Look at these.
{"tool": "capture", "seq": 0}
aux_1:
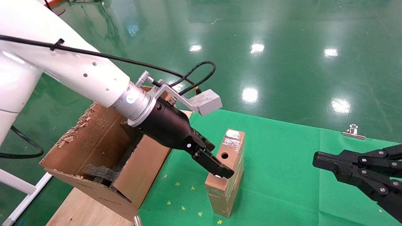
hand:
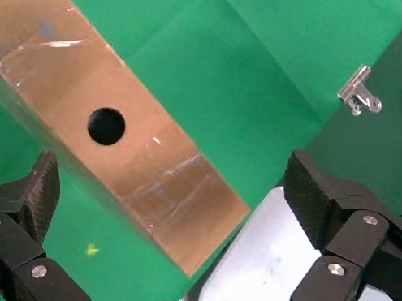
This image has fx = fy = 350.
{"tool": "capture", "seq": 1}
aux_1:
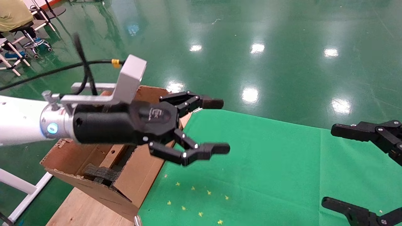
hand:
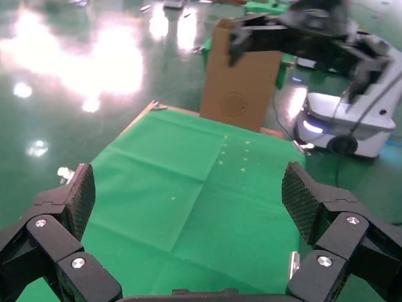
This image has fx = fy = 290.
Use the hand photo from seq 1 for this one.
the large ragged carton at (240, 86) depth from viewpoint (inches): 69.5
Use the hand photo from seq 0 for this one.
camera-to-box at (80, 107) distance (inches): 6.8
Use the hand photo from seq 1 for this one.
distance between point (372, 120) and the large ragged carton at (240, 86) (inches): 42.6
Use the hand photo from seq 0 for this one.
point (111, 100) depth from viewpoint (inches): 7.0
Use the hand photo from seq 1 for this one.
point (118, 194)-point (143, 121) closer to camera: point (118, 194)
